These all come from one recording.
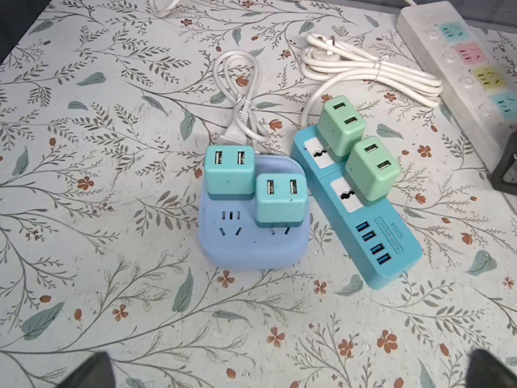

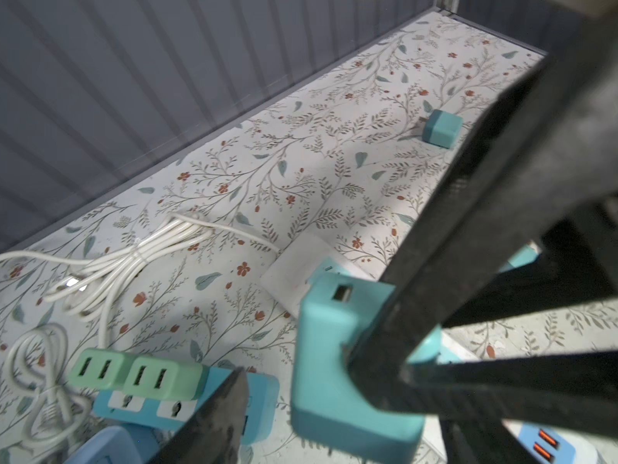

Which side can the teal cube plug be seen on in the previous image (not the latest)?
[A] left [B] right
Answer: B
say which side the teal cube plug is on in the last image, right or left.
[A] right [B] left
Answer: A
